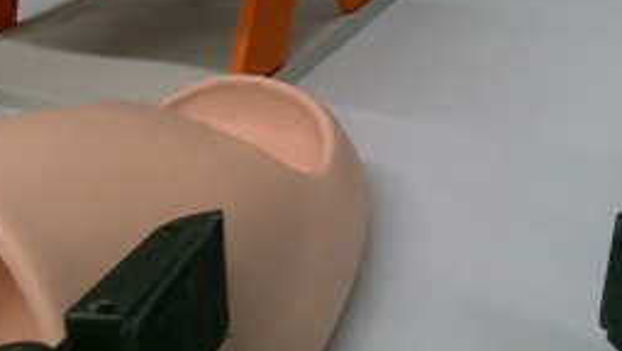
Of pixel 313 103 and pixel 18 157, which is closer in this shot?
pixel 18 157

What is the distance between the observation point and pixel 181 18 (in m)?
0.371

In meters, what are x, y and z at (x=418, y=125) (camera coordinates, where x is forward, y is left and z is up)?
(0.239, -0.049, 0.023)

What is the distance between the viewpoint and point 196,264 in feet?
0.264

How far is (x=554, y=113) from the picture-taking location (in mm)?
228

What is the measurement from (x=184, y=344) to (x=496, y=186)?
0.151 metres

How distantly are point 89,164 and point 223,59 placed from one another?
0.640 feet

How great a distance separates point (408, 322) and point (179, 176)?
7.9 cm

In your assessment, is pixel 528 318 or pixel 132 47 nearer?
pixel 528 318

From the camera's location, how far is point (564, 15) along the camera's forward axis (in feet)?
1.006

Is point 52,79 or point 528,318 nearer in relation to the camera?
point 528,318

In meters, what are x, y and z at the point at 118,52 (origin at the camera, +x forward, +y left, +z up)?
(0.341, 0.117, 0.075)

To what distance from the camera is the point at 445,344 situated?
146 mm

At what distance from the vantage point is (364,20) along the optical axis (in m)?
0.335

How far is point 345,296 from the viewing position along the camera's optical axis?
0.491ft

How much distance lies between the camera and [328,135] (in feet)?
0.578

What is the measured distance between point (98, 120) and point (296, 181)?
0.172ft

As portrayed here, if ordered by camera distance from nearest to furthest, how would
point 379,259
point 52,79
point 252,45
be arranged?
point 379,259
point 252,45
point 52,79

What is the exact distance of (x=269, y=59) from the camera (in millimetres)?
266

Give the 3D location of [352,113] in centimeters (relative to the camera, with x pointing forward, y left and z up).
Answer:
(25.6, -2.0, 3.0)

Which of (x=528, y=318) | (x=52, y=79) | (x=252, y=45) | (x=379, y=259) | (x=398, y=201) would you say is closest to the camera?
(x=528, y=318)

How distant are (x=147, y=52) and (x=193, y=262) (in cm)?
27.9

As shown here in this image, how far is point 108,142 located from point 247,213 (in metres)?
0.035
